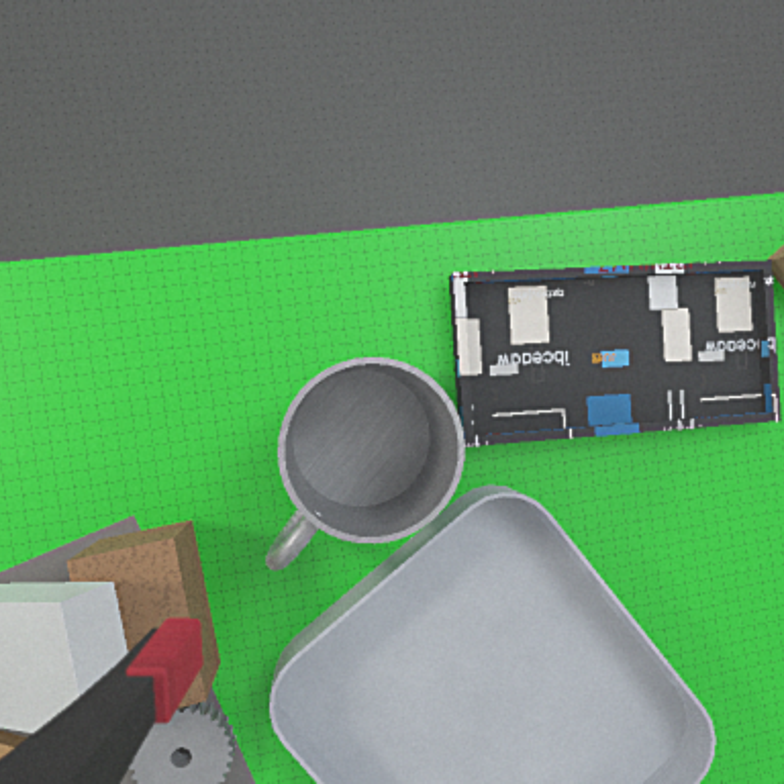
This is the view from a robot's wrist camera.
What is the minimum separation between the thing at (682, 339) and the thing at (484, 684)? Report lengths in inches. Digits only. 1.0
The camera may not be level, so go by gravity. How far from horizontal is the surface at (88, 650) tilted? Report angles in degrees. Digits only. 51
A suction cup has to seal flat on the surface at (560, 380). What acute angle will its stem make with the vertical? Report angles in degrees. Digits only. 0
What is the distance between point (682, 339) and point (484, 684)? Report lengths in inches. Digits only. 9.9
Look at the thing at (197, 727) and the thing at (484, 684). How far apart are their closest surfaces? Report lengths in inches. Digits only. 1.1
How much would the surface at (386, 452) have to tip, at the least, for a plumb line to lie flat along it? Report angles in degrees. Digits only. 90
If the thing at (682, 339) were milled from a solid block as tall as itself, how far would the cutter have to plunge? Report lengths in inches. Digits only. 0.4
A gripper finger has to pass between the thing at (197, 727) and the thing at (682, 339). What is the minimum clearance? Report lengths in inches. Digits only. 8.2
